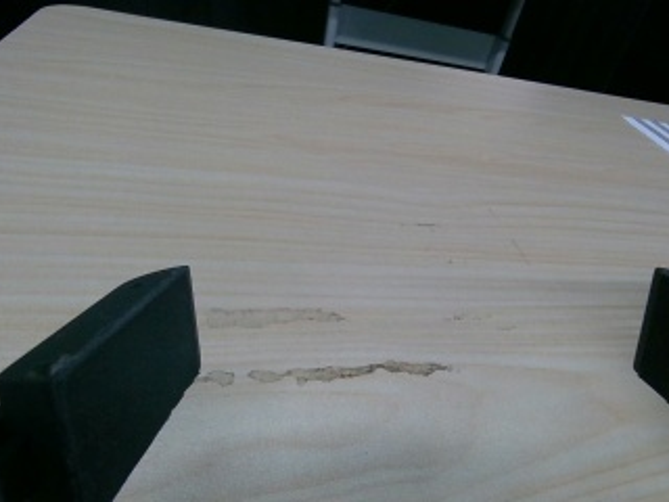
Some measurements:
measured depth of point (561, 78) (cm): 124.4
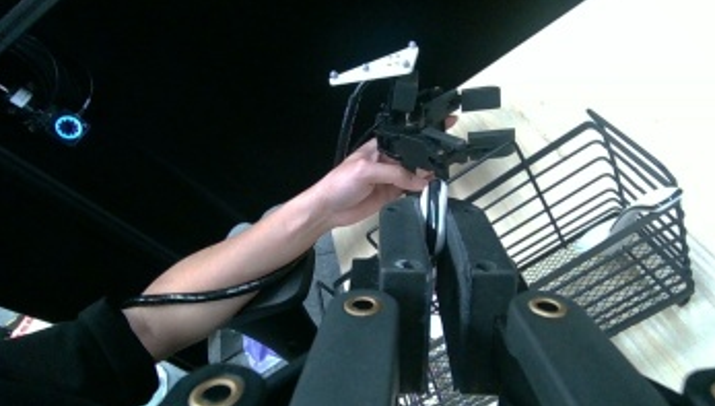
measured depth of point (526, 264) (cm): 37.2
